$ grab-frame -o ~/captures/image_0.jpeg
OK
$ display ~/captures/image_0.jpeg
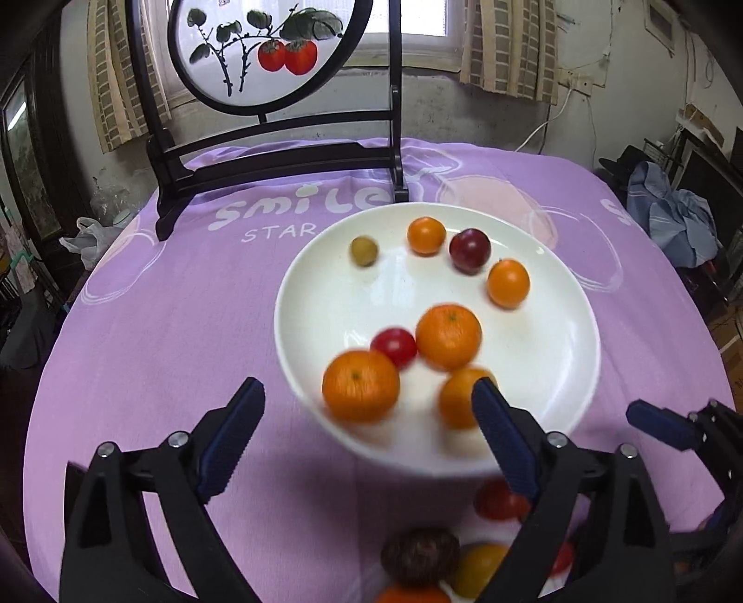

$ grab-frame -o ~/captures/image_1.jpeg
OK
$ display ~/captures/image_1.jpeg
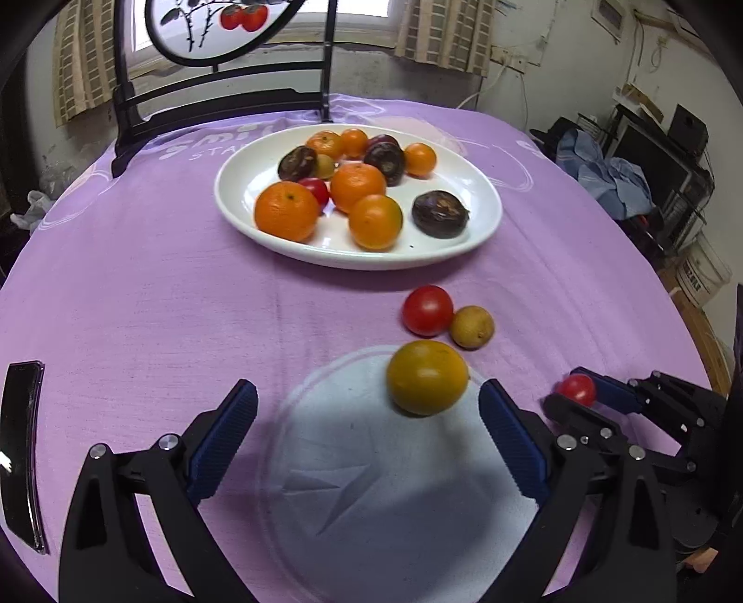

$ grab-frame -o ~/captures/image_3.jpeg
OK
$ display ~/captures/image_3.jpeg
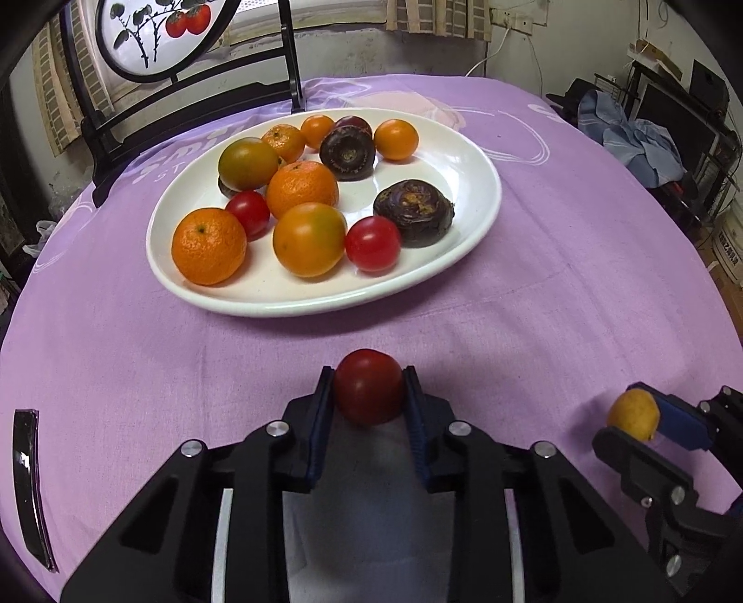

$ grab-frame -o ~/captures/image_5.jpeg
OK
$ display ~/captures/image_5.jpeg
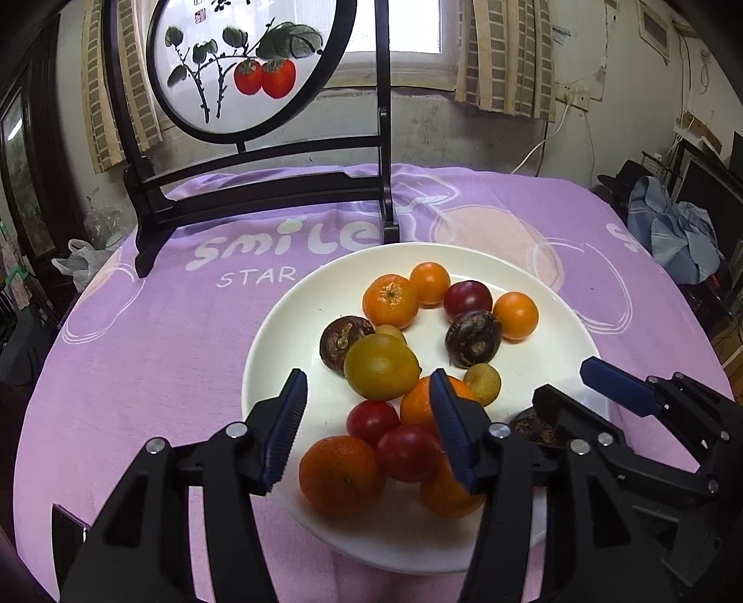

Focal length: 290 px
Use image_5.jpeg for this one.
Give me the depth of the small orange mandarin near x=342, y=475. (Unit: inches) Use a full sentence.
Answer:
The distance between the lens and the small orange mandarin near x=342, y=475 is 4.5 in.
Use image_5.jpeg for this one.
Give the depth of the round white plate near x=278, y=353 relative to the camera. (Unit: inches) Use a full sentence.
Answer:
In camera coordinates, the round white plate near x=278, y=353 has a depth of 7.7 in.
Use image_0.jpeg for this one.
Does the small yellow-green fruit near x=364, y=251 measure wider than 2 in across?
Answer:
no
